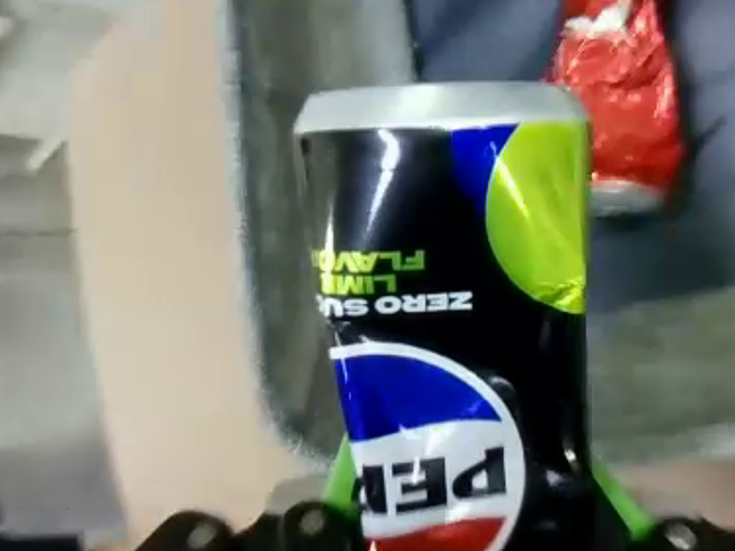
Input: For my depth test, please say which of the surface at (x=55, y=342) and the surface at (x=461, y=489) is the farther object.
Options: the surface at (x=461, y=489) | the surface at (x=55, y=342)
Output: the surface at (x=55, y=342)
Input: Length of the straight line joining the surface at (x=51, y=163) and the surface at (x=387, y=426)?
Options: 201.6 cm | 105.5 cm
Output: 201.6 cm
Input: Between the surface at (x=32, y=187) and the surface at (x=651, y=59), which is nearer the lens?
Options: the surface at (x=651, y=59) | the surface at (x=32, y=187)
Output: the surface at (x=651, y=59)
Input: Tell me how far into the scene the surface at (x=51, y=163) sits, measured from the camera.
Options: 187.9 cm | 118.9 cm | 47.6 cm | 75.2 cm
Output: 187.9 cm
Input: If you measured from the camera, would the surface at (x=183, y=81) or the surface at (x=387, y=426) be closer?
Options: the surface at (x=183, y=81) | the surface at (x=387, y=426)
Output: the surface at (x=387, y=426)
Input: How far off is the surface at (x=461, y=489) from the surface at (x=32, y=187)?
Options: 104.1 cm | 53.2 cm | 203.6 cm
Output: 203.6 cm
